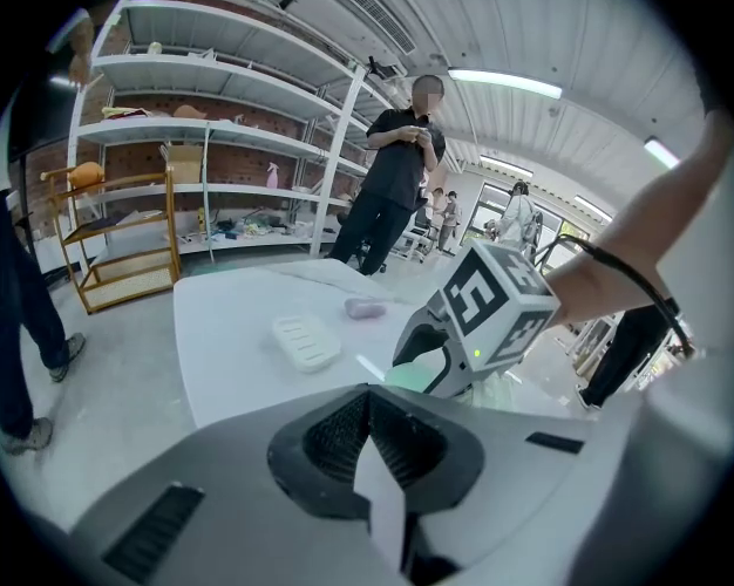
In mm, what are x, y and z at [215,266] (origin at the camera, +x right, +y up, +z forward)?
(-1148, 208, 1088)

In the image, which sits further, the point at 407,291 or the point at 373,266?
the point at 407,291

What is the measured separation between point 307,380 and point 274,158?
224.9 centimetres

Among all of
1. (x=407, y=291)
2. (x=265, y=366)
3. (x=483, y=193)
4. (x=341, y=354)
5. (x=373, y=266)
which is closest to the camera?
(x=265, y=366)

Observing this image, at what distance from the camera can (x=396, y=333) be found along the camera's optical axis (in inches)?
14.44

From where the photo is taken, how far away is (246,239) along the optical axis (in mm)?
1259

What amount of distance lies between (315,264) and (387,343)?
35.8 centimetres

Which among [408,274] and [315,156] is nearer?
[315,156]

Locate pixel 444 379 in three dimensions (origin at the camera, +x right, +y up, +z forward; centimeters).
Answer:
(8.2, -9.0, 16.4)

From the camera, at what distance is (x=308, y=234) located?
5.544 ft

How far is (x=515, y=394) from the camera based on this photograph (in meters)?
0.28

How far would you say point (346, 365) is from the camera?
259mm

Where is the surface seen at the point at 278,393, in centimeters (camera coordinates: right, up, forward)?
(-10.9, -12.4, 18.6)

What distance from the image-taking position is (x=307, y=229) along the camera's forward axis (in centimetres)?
162.8

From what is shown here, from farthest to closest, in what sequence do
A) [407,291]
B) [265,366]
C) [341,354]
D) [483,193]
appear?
1. [483,193]
2. [407,291]
3. [341,354]
4. [265,366]

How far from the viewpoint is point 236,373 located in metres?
0.19

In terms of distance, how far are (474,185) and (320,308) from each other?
5.93 meters

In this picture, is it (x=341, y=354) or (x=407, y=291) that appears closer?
(x=341, y=354)

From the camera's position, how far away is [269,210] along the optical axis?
1774mm

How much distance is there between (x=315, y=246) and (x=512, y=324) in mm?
1885

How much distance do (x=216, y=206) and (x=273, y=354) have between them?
1960mm

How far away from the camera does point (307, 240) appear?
168.8 centimetres

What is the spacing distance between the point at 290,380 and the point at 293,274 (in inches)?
12.26
